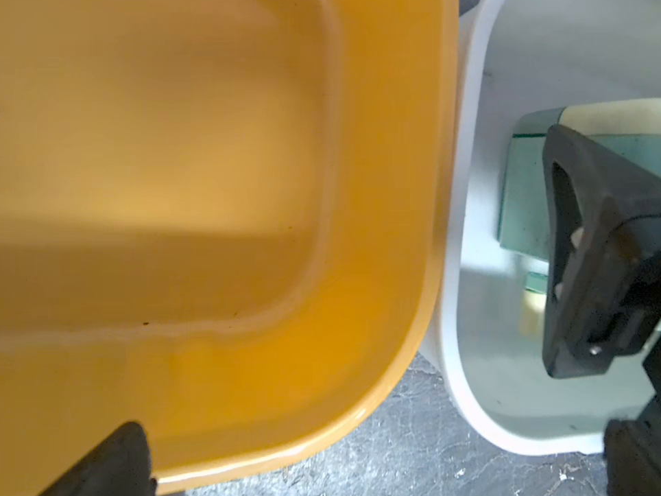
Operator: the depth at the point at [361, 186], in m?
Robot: About 0.165 m.
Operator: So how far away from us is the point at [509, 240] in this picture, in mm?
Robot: About 209 mm.
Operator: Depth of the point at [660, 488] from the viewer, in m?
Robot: About 0.075 m.
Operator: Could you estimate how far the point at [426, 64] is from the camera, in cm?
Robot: About 13.0 cm.
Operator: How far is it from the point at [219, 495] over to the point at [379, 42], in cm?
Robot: About 16.8 cm.
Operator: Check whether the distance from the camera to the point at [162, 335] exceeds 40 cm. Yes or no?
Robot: No.
